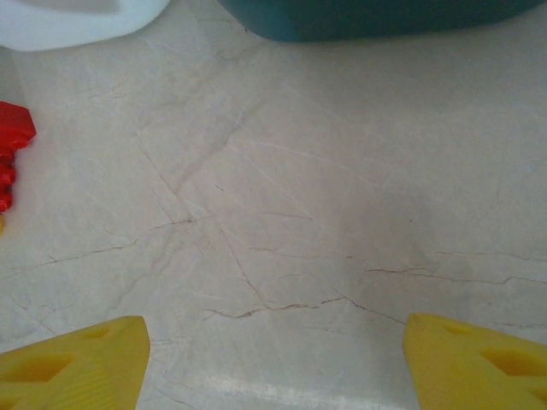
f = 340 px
**To centre the white container seen at column 32, row 25 in the photo, should the camera be panned right or left?
[A] right
[B] left**
B

**Does the part of the white container seen at column 32, row 25 fall inside the left half of the frame?
[A] yes
[B] no**
A

